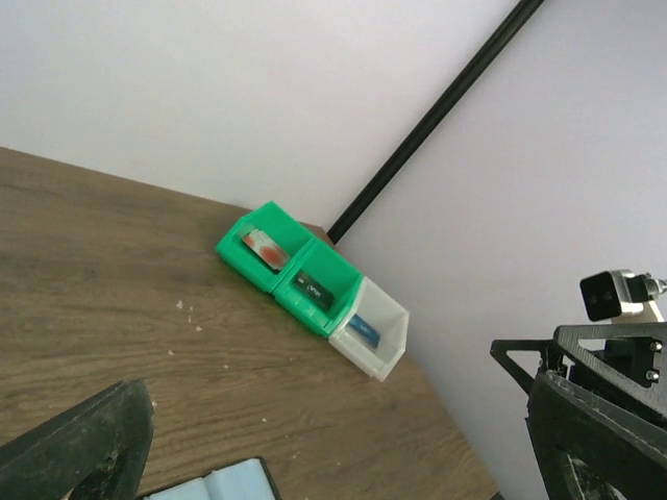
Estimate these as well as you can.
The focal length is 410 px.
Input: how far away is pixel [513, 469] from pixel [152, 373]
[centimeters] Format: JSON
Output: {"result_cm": 68.5}
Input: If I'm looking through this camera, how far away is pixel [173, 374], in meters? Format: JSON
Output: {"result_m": 0.482}
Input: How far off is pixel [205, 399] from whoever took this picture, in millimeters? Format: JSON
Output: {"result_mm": 485}
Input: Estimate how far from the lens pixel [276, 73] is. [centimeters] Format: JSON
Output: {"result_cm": 70.7}
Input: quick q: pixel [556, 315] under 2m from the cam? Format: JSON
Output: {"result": true}
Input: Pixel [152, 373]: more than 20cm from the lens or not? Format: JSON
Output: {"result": true}
